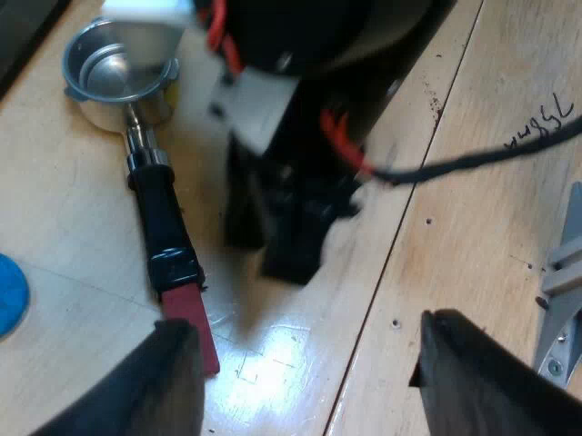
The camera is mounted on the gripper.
Estimate depth: the metal holder at [123, 73]. Give it in inches. Number only.
=> 13.0
The blue tamper at [7, 292] is how far from the camera (inches)? Number only.
=> 11.0
What's the distance from my viewpoint to the surface at [475, 109] (inches)? Number only.
=> 15.1
Can you tell how far the surface at [108, 90] is from the camera (inches)? Number only.
=> 12.7
